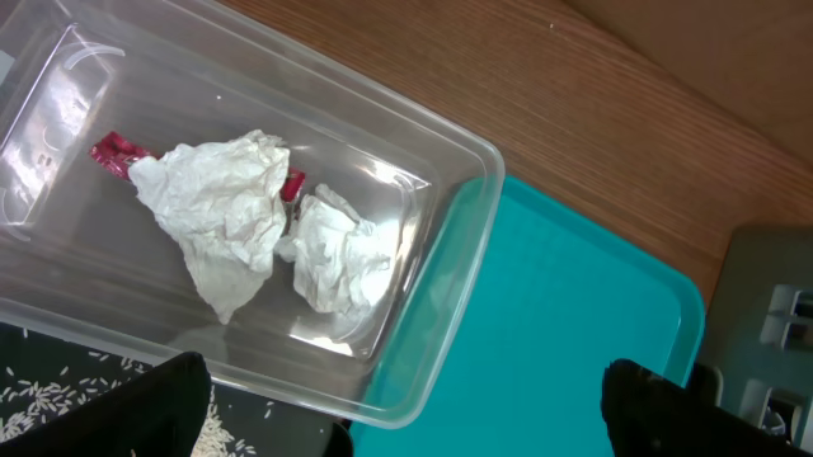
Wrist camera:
the teal tray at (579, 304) sideways correction: 168 mm right
end effector to the teal tray axial: 257 mm
